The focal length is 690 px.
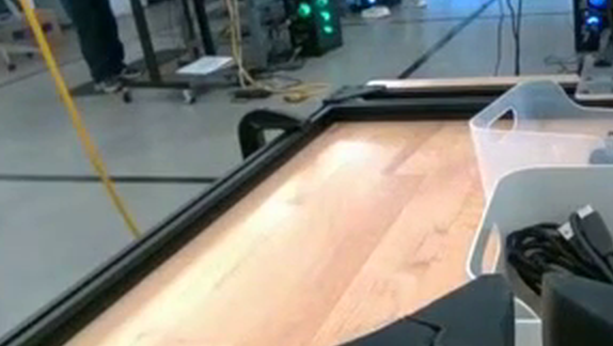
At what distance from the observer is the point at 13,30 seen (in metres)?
5.41

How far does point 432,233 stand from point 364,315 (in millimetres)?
107

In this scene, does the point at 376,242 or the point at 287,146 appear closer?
the point at 376,242

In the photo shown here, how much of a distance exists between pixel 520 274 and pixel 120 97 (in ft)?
13.70

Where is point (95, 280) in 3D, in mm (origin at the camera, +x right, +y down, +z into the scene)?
(-145, 77, 530)

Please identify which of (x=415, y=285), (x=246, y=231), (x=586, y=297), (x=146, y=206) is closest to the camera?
(x=586, y=297)

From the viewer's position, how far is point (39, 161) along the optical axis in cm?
358.1

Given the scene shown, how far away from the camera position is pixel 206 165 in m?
3.12

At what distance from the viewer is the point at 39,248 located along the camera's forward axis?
2796 mm

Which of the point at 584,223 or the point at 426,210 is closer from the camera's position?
the point at 584,223

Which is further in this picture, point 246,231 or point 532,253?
point 246,231

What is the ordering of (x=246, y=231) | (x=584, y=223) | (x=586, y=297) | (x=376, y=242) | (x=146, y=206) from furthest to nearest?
(x=146, y=206), (x=246, y=231), (x=376, y=242), (x=584, y=223), (x=586, y=297)

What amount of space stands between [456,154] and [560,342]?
58.8 cm

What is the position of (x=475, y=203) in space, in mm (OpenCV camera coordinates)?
(139, 25, 554)

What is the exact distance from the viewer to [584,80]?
2.396 ft

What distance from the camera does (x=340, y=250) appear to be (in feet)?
1.73

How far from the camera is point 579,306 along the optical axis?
3.21 inches

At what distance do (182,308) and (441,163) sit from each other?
27.8 centimetres

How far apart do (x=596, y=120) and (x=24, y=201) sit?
3057 mm

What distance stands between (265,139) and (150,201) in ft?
6.93

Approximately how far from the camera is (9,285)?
255.9cm

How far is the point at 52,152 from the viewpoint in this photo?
3.68m

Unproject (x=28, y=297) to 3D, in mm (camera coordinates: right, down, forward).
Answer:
(-867, 403, 2448)
